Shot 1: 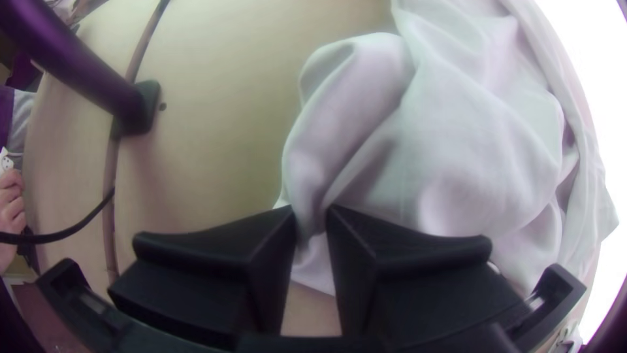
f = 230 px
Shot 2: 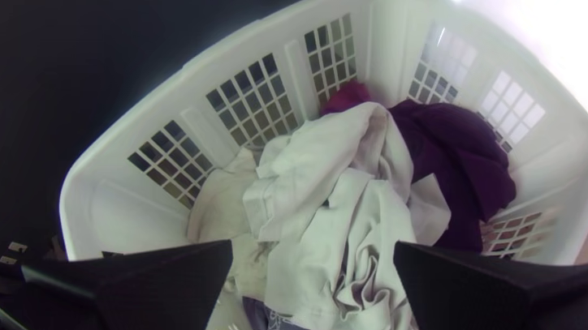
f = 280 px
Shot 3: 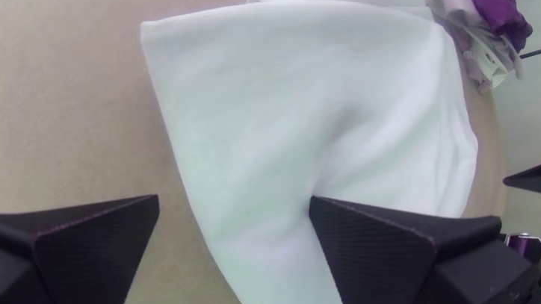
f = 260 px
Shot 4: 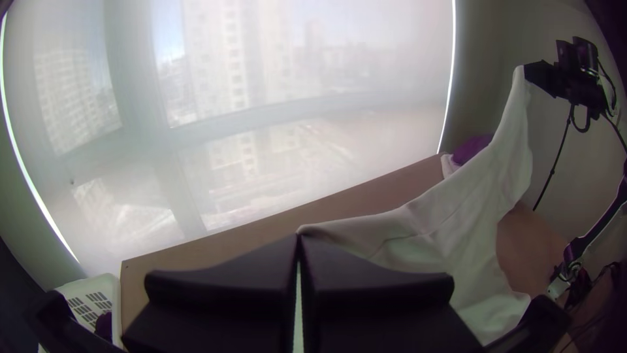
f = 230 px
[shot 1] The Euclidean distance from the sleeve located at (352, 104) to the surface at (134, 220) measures 168mm.
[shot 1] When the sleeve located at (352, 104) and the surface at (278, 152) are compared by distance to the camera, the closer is the sleeve located at (352, 104).
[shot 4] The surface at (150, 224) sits 651mm from the camera.
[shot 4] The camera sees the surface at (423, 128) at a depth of 980mm.
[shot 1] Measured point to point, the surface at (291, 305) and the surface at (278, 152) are 95mm apart.
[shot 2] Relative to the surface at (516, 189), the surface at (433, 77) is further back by 79mm.
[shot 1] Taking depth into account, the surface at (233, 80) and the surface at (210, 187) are 76mm apart.
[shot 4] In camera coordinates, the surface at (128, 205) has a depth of 581mm.
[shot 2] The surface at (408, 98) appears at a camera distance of 442mm.
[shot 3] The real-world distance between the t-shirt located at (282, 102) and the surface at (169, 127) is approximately 48mm.
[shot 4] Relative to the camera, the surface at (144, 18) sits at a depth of 356mm.
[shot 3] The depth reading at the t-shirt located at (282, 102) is 107mm.
